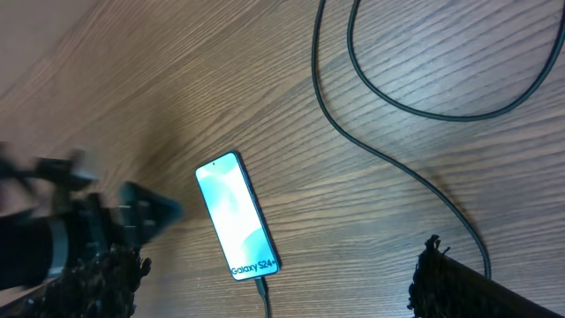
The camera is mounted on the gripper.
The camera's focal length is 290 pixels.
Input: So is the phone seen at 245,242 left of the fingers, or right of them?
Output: left
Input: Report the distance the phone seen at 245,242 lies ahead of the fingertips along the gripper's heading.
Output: roughly 0.213 m
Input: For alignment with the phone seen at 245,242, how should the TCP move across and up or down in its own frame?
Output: 0.044 m left / 0.176 m down
